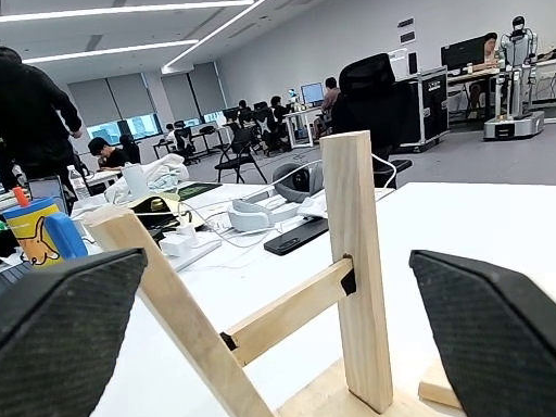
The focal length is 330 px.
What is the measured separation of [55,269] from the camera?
0.064 metres

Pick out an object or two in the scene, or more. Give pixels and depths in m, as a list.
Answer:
- standing legs (359, 278): 0.251 m

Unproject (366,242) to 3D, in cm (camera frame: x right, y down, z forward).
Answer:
(6.6, 2.6, 24.5)

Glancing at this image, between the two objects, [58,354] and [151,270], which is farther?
[151,270]

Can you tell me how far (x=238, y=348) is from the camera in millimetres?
197

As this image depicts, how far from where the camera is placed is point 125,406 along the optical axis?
344 millimetres

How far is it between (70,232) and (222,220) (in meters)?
0.395

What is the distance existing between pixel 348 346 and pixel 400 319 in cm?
13.5

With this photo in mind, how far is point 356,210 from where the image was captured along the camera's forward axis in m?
0.247

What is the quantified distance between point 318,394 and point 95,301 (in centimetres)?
26.4

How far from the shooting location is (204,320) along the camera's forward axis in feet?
0.564

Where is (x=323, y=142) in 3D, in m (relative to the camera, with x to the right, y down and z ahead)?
(0.035, -0.051, 0.263)

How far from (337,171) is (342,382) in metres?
0.187

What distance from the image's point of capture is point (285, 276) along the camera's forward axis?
54.3 cm

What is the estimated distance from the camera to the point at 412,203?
708 millimetres

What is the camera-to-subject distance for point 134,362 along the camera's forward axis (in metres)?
0.416

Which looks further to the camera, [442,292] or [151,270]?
[151,270]

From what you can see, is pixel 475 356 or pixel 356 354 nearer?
pixel 475 356
